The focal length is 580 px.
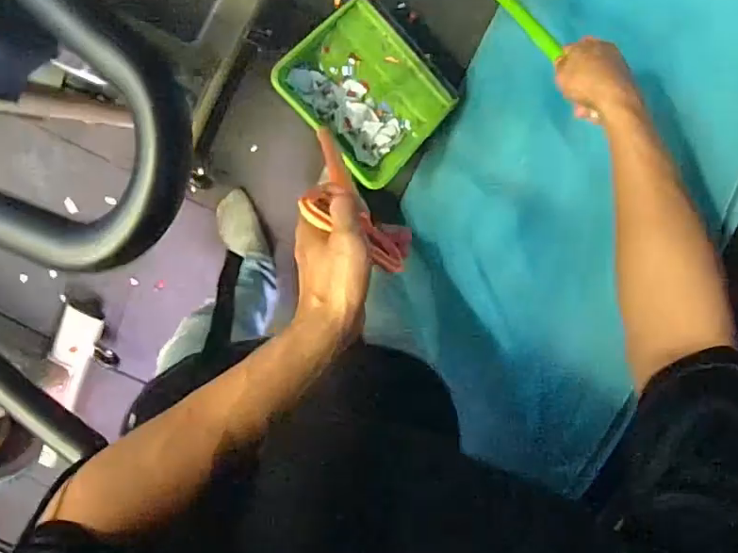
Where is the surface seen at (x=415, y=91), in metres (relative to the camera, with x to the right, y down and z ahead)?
(0.099, -0.387, 1.176)

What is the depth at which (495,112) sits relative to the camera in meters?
1.010

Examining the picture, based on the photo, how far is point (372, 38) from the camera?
3.710ft

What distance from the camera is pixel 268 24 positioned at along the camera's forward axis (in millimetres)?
1131

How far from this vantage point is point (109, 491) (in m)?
0.318

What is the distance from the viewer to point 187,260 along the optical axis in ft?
4.368

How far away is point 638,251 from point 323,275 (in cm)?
23.4

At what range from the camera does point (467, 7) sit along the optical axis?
4.081ft

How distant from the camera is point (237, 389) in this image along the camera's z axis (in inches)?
14.96

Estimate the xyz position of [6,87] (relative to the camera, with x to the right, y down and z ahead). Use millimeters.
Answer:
(-463, -227, 605)

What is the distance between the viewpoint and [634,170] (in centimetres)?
42.1

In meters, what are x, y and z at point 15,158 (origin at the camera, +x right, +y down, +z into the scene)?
(-0.855, -0.261, 1.196)

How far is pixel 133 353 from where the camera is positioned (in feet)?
4.317
